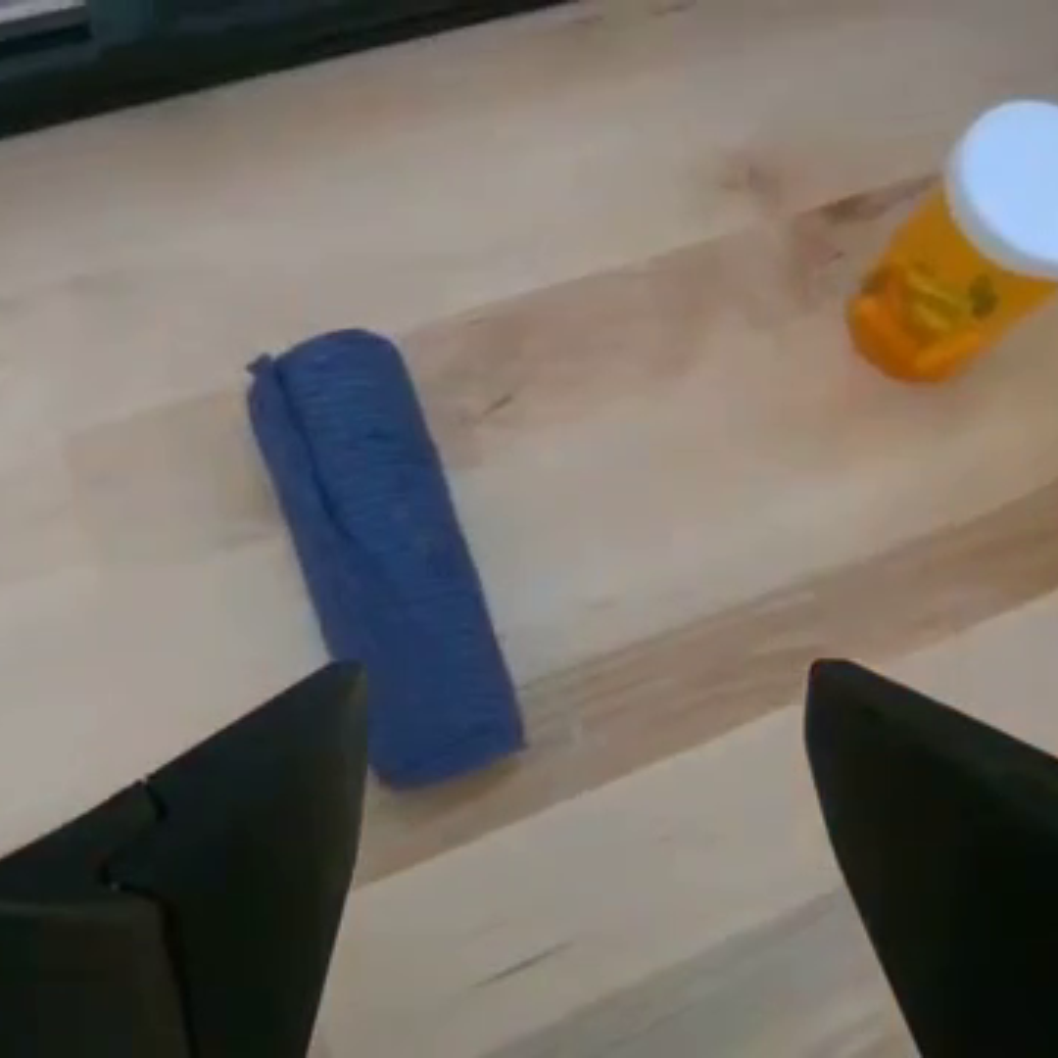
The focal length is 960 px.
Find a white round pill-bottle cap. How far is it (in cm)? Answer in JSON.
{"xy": [1047, 195], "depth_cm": 22.5}
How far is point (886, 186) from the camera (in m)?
0.306
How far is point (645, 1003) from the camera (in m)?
0.224
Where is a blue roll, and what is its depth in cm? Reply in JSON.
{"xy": [342, 430], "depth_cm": 22.4}
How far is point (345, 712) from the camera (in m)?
0.093
